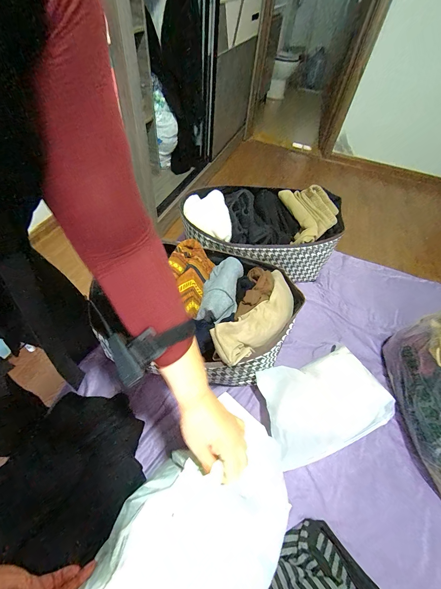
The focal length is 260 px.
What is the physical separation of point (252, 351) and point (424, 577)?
20.18 inches

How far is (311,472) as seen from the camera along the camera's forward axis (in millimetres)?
569

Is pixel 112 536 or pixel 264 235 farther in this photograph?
pixel 264 235

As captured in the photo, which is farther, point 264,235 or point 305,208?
point 305,208

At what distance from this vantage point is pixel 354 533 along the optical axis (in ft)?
1.671

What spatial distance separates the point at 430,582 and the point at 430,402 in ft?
1.035

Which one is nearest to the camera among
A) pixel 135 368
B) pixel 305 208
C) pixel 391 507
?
pixel 135 368

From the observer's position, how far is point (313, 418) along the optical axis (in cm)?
58.0

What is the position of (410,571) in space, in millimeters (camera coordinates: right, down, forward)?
(351, 511, 489)

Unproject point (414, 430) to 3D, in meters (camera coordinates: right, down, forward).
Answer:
(0.439, 0.307, 0.599)

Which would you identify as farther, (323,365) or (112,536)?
(323,365)

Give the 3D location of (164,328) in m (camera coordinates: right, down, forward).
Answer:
(-0.067, 0.042, 0.320)

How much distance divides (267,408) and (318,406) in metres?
0.119

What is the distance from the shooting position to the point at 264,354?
563mm

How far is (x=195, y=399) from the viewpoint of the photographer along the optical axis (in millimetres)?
345

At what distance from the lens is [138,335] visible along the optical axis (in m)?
0.322

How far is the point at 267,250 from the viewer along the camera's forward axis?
2.418 ft

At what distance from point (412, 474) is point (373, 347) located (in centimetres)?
30.7

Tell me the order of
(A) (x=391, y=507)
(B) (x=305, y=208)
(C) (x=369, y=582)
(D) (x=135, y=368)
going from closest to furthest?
(D) (x=135, y=368)
(C) (x=369, y=582)
(A) (x=391, y=507)
(B) (x=305, y=208)

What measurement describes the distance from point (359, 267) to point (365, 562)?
2.661 feet

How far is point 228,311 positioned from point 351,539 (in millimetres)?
496

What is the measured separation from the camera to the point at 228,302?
611 millimetres

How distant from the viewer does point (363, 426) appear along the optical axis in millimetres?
590
